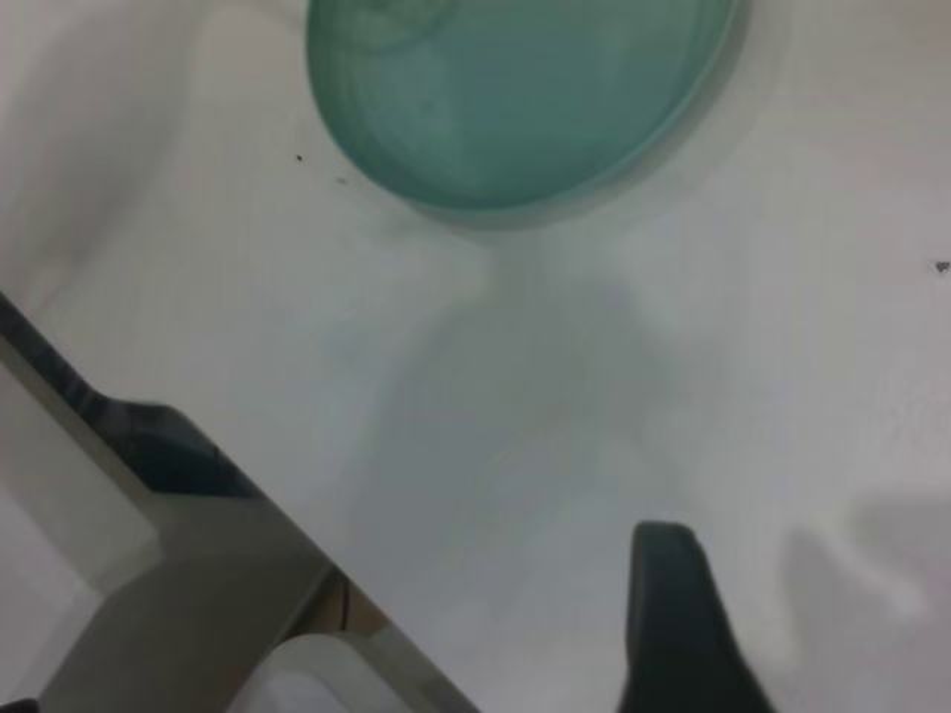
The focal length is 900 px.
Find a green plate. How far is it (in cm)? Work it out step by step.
Location: (520, 89)
Edge pixels: (320, 115), (702, 115)
Apparent span = 702 - 320 = 382 px
True span ~ 16.9 cm
Depth = focal length * true span / apparent span = 900 * 16.9 / 382 = 39.8 cm
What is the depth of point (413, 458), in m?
0.394
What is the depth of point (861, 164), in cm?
34.6
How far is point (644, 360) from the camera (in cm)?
36.3
